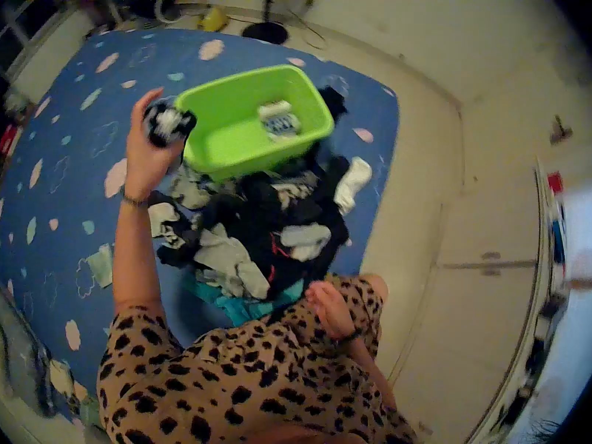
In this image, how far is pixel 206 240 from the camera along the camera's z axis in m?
0.47

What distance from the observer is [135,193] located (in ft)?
0.82

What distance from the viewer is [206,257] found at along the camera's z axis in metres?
0.49

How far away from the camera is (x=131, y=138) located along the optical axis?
0.755ft

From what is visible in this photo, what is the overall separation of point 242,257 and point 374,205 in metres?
0.42

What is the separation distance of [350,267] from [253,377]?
0.46 meters

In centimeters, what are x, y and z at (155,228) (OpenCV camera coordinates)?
(-37.5, 2.0, 53.0)

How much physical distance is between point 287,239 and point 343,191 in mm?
212

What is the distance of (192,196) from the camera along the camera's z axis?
57.6 cm

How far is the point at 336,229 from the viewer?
2.006 feet

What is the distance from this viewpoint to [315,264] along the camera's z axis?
556 mm

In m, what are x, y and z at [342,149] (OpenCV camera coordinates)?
(0.147, -0.222, 0.670)

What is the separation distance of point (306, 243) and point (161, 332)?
36.4cm

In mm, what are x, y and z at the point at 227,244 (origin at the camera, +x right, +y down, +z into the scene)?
(-152, 51, 493)

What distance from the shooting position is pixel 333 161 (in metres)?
0.66

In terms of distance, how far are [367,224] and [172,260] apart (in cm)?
56.4

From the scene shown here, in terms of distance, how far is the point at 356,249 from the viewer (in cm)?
63.9

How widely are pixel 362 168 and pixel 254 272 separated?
41.5 centimetres
